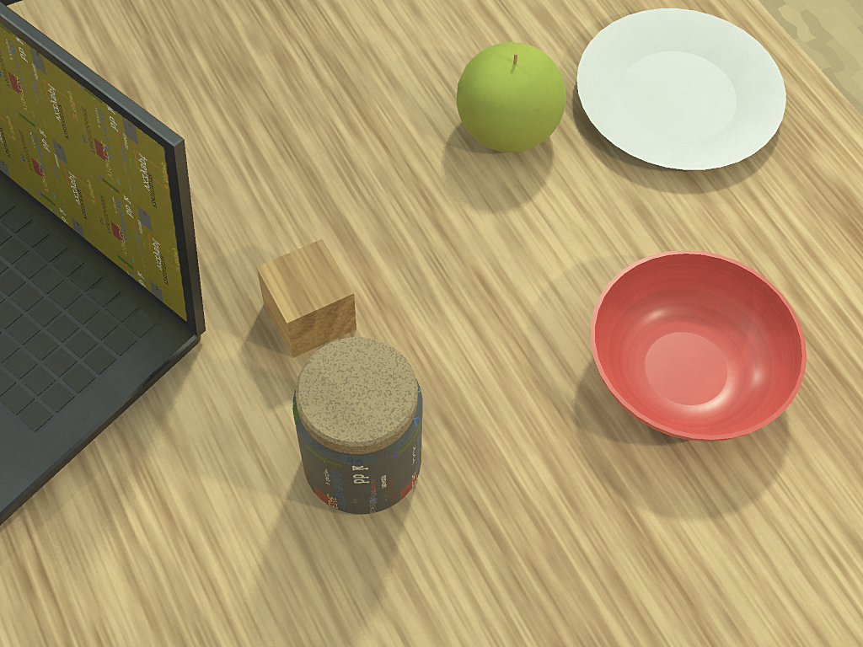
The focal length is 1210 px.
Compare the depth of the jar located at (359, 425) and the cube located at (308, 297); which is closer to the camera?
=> The jar.
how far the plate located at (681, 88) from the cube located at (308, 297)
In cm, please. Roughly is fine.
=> 37 cm.
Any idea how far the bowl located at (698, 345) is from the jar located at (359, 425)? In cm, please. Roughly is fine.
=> 28 cm.
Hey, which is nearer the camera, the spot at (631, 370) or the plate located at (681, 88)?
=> The spot at (631, 370).
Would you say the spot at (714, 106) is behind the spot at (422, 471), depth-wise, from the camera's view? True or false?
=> True.
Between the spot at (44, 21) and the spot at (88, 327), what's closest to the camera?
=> The spot at (88, 327).
